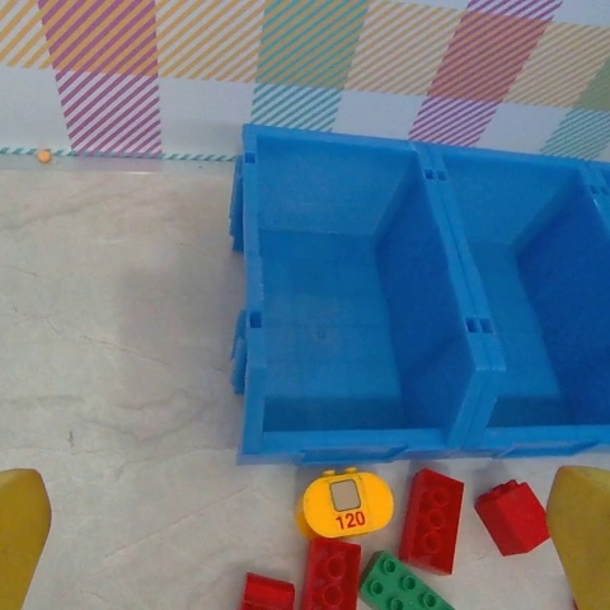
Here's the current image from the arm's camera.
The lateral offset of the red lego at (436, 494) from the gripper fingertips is 10 cm to the right.
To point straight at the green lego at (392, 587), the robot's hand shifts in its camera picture down.
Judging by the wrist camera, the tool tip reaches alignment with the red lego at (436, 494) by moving down.
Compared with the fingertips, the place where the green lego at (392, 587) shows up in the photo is lower.
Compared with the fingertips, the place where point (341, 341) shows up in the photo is higher.
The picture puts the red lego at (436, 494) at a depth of 36 cm.
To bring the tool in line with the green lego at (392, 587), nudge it right.
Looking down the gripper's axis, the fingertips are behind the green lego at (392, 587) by 14 cm.
